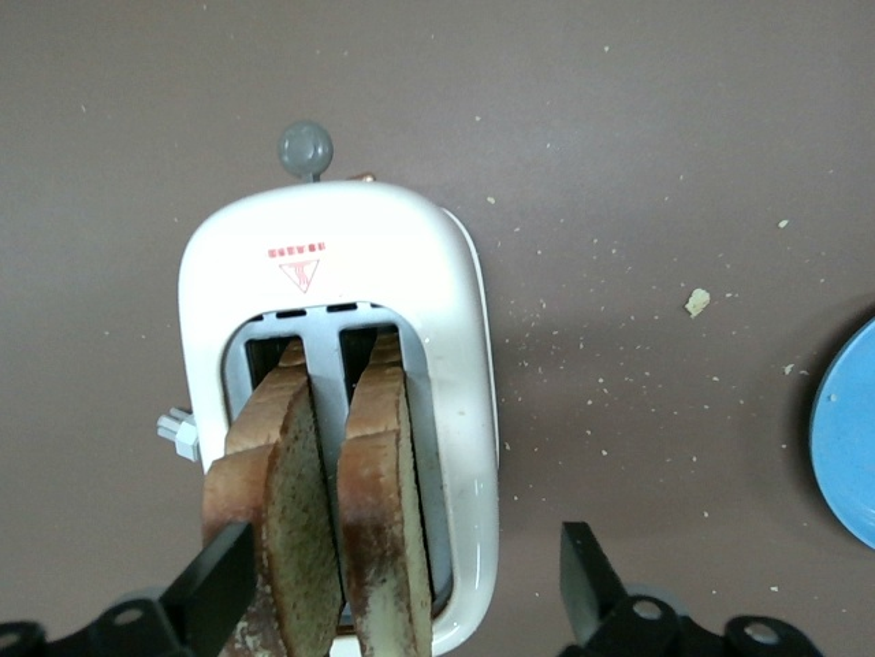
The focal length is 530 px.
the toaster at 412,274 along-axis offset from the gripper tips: 59 millimetres
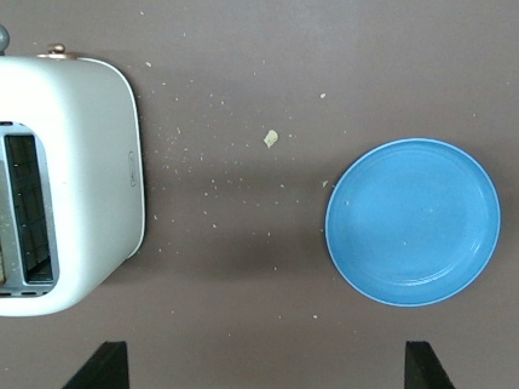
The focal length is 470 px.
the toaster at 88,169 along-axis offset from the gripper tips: 241 millimetres
